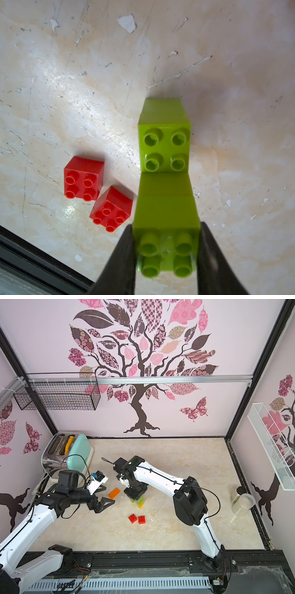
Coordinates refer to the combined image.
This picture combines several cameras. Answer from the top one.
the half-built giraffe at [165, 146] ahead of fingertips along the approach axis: 2.9 cm
